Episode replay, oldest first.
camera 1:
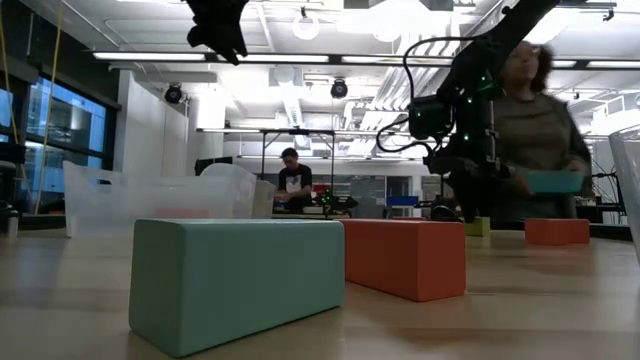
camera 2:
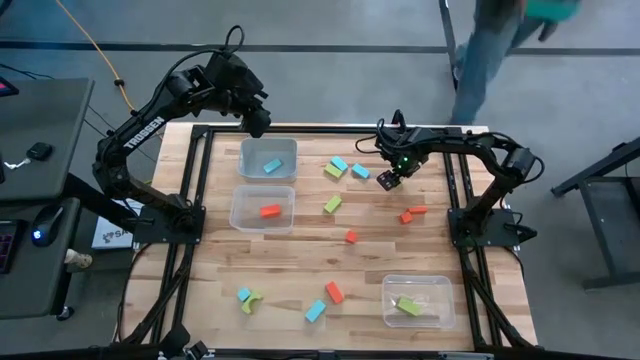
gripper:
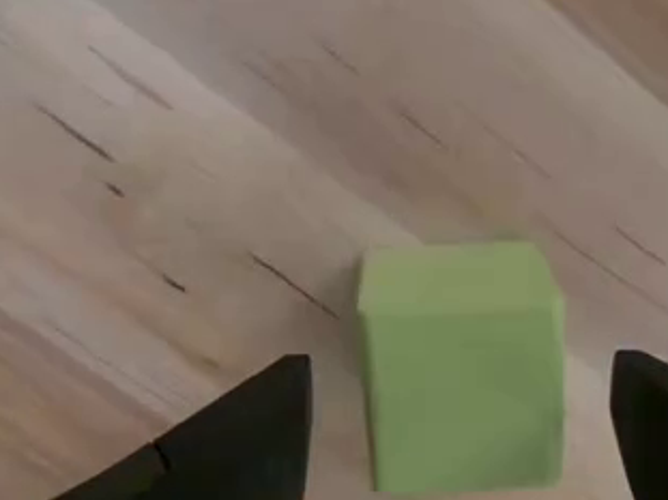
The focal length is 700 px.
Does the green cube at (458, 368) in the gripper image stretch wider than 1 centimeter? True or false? true
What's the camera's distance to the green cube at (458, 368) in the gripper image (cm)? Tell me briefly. It's about 10.0 centimeters away.
